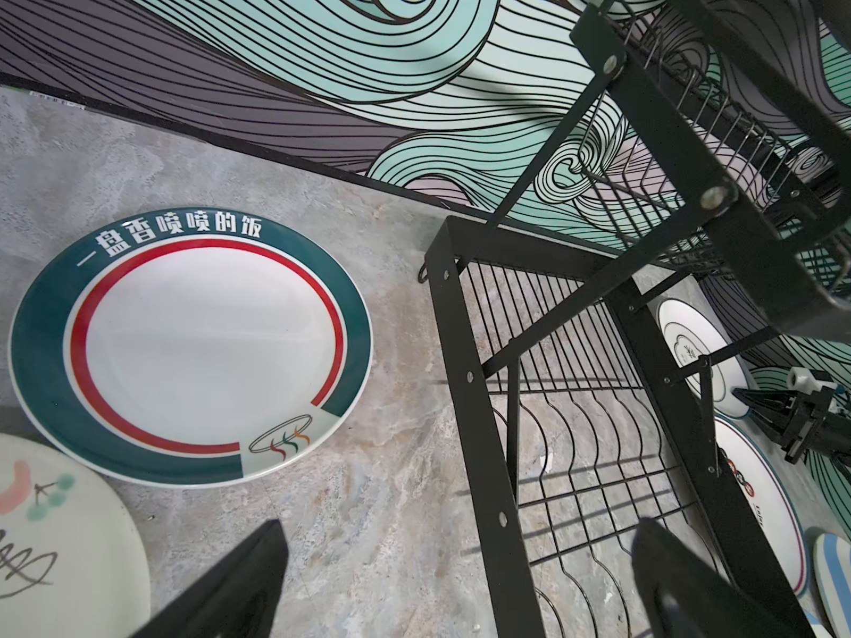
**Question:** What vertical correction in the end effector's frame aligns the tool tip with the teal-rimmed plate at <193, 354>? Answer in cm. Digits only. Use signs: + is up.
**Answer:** -3.7

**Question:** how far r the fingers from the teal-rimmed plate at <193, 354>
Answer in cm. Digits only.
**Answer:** 23.4

